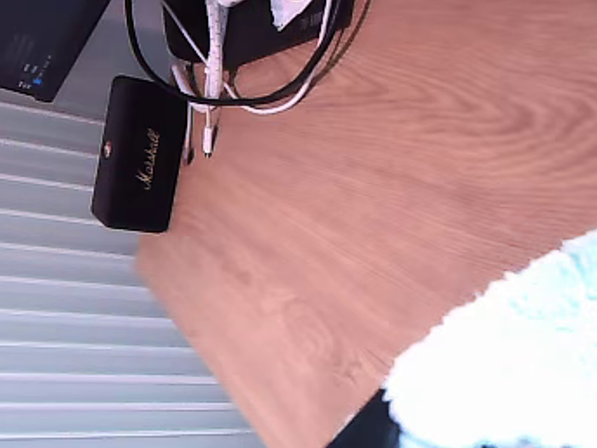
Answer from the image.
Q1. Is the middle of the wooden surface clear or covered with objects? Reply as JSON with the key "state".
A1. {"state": "clear"}

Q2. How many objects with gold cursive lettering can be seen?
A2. There is one object with gold cursive lettering.

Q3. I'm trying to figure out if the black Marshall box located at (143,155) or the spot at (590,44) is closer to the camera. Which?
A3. spot at (590,44)

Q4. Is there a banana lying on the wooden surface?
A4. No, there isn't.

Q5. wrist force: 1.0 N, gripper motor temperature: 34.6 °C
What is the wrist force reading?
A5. 1.0 N

